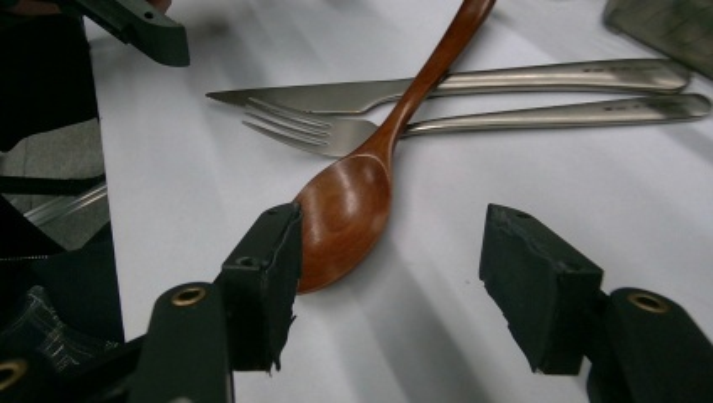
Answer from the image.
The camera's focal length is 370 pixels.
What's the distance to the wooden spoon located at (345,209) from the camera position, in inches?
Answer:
5.7 in or so.
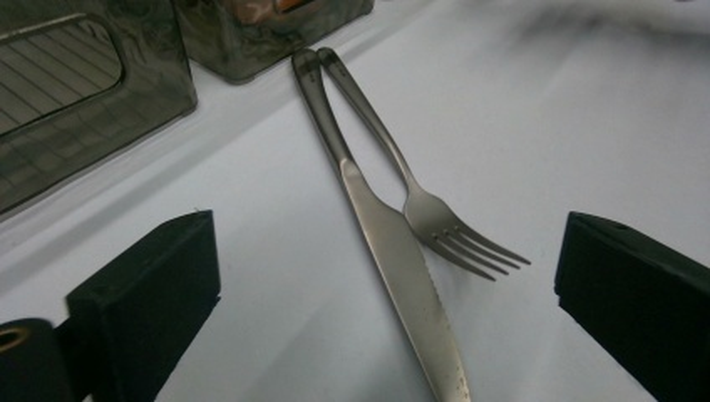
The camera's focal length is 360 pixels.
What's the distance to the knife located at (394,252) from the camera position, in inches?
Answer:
6.0 in or so.
